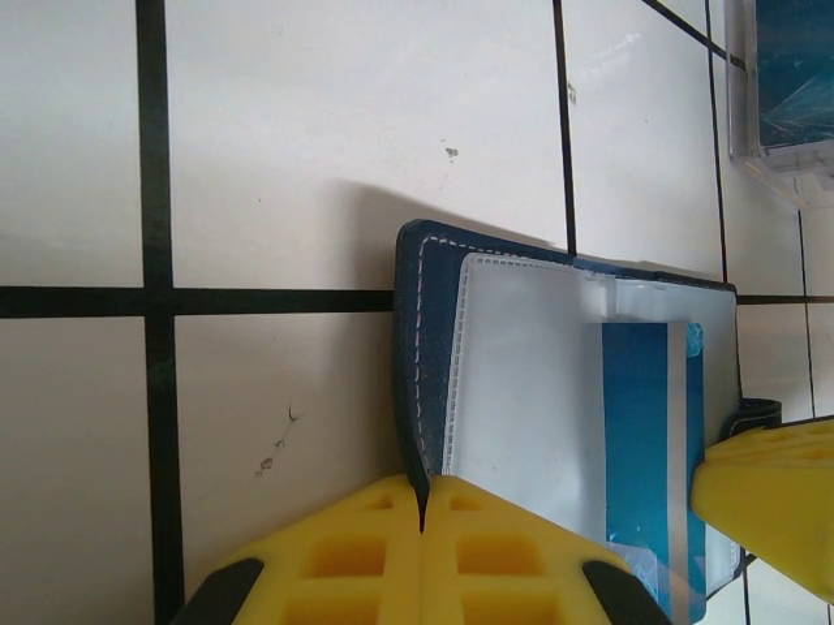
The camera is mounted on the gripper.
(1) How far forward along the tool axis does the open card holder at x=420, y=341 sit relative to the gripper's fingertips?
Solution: 5 mm
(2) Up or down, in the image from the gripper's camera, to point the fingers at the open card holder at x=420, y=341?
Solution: Up
